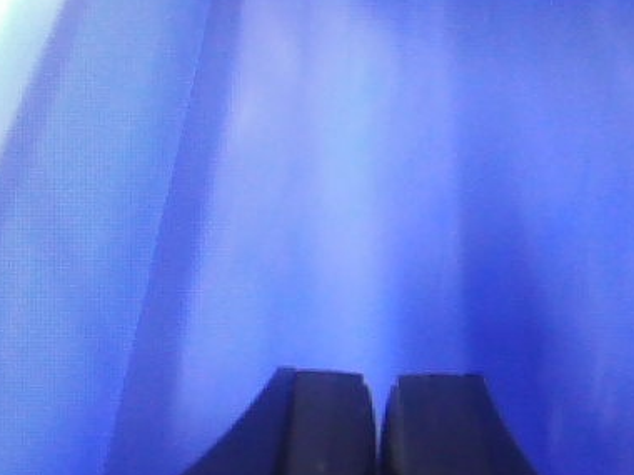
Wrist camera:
**Which one is farther, camera-wise: the spot at pixel (614,115) or the spot at pixel (489,319)?
A) the spot at pixel (614,115)
B) the spot at pixel (489,319)**
A

**Which one is farther, camera-wise: the spot at pixel (7,255) or the spot at pixel (322,344)?
A) the spot at pixel (7,255)
B) the spot at pixel (322,344)**
B

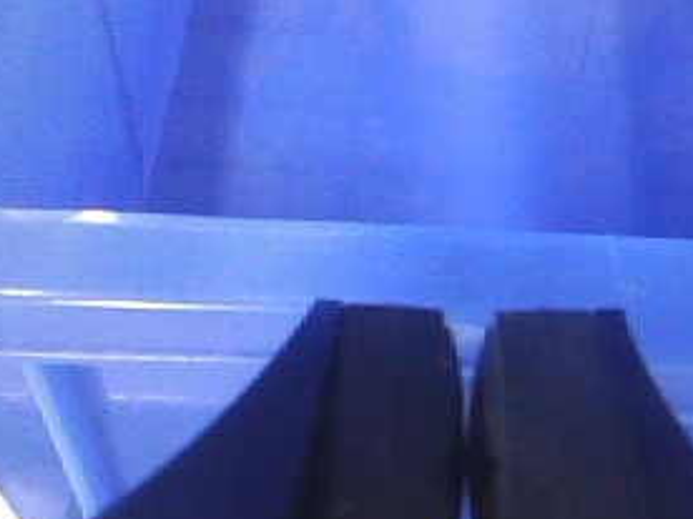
**Which one is farther, camera-wise: the spot at pixel (458,332) or the spot at pixel (596,36)?
A) the spot at pixel (458,332)
B) the spot at pixel (596,36)**
B

**Which one is farther, camera-wise: the spot at pixel (227,106) or the spot at pixel (51,445)?
A) the spot at pixel (51,445)
B) the spot at pixel (227,106)**
B

